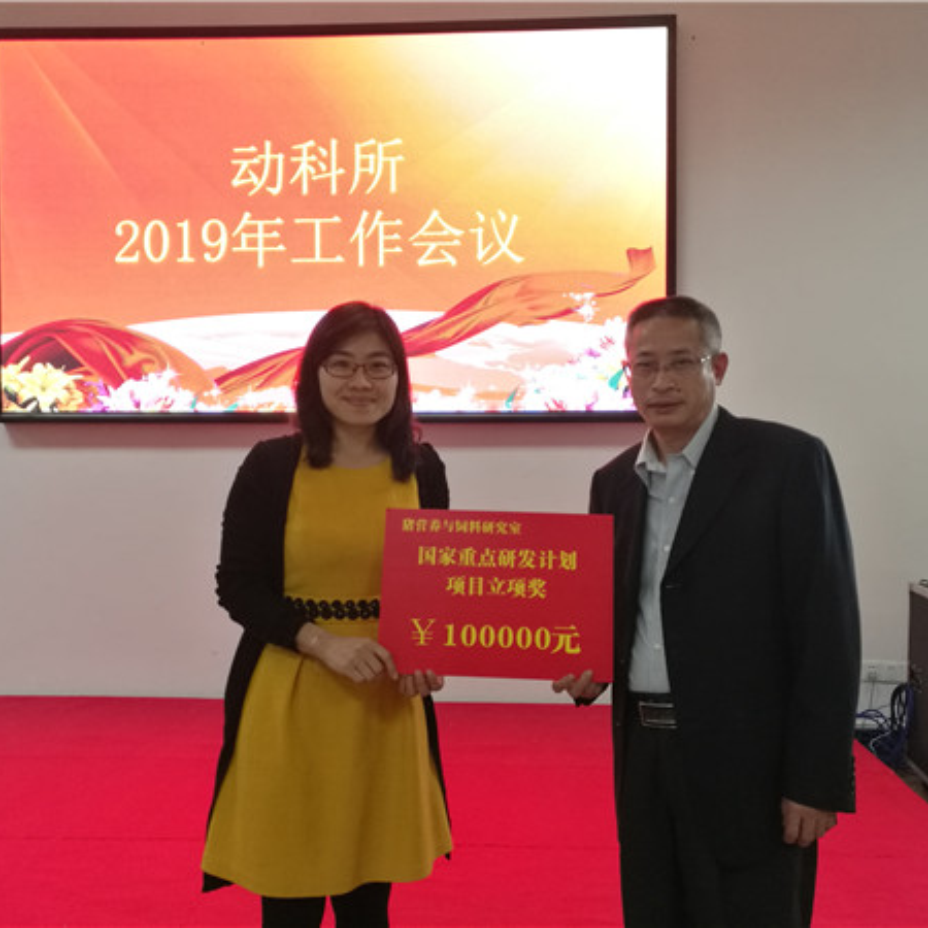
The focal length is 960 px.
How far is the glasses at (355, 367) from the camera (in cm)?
175.6
